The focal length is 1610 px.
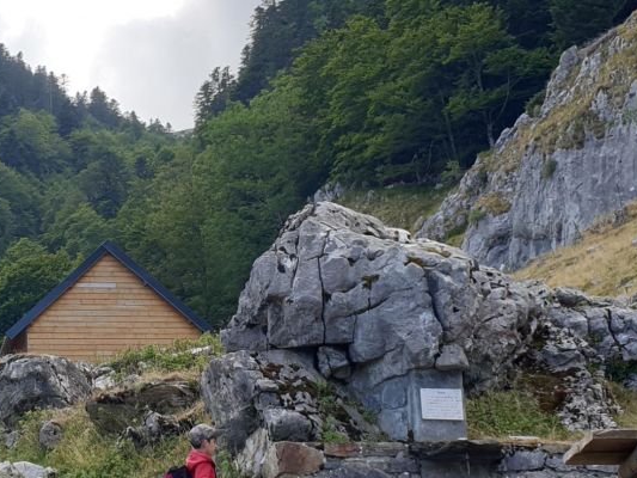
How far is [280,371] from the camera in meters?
16.9

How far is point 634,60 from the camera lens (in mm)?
49433

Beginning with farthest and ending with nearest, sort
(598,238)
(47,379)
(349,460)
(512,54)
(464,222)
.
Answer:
(512,54) > (464,222) > (598,238) > (47,379) > (349,460)

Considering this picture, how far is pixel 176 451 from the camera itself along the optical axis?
1869cm

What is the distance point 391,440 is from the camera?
16.6 meters

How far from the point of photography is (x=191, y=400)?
68.2 feet

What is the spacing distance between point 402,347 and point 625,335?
3.55 m

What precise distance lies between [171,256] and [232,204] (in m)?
3.24

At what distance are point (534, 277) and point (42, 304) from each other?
45.7 ft

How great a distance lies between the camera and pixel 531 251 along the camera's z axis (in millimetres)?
46293

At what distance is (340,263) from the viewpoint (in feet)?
57.3

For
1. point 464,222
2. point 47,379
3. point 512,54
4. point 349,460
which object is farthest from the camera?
point 512,54

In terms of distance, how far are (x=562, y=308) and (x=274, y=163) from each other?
46301mm

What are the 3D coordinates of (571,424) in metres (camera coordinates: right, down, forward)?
(2.61, 1.94, 17.43)

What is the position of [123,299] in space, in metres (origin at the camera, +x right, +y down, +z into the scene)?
(-3.85, 1.20, 31.76)

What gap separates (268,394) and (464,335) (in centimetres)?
215

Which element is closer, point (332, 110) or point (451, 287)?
point (451, 287)

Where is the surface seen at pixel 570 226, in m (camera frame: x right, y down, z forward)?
(6.71, -0.34, 45.00)

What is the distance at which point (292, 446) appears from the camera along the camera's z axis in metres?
15.9

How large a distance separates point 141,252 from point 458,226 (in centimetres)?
2051

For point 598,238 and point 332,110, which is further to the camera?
point 332,110

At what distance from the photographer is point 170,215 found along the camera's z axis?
67.5m

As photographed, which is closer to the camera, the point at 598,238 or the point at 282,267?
the point at 282,267
